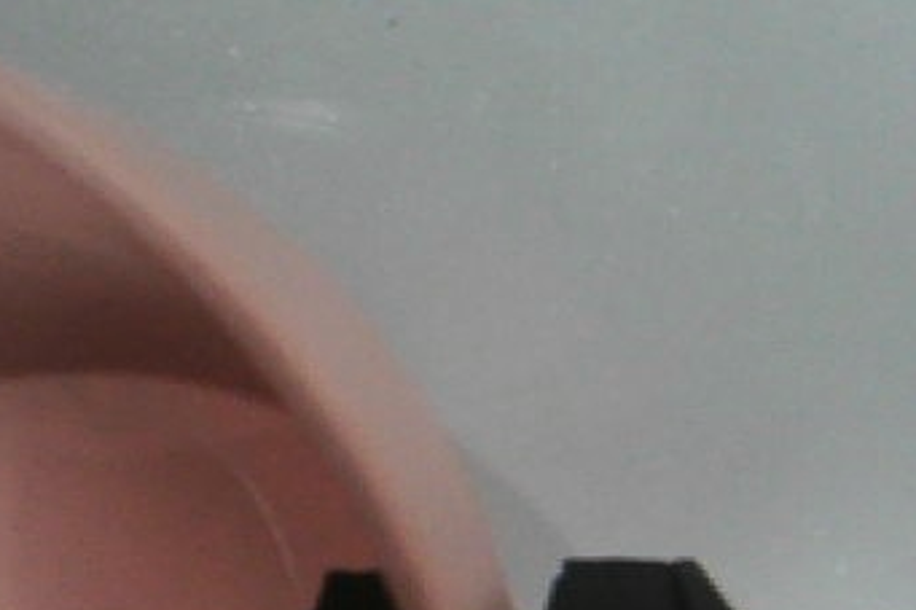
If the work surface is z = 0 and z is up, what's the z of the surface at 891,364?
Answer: approximately 0.0 cm
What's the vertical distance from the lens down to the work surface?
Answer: approximately 16.5 cm
